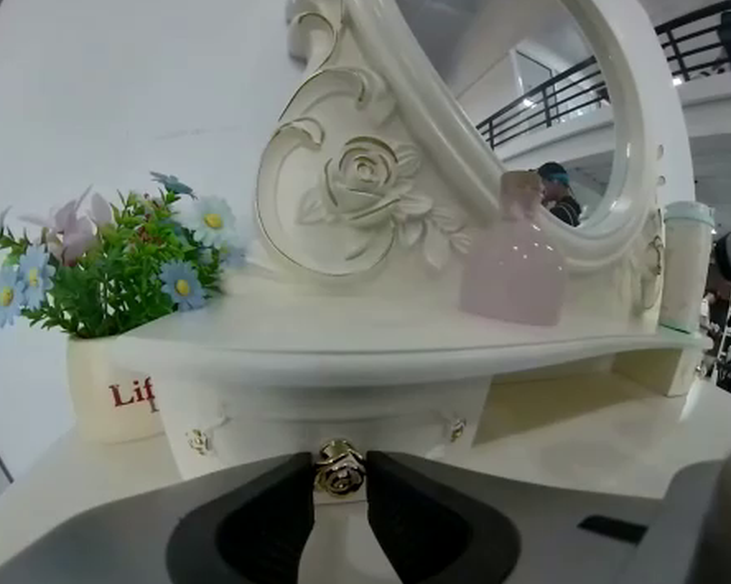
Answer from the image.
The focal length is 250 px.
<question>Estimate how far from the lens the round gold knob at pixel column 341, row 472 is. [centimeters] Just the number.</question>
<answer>8.5</answer>
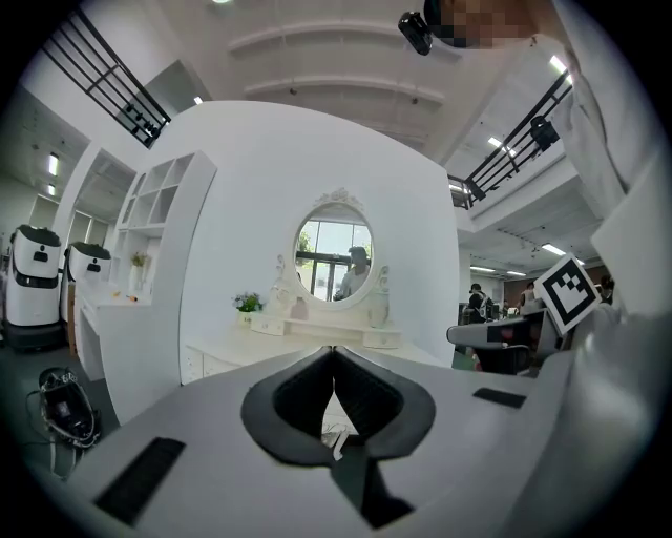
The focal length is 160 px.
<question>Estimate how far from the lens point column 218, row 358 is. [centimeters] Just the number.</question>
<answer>39.9</answer>
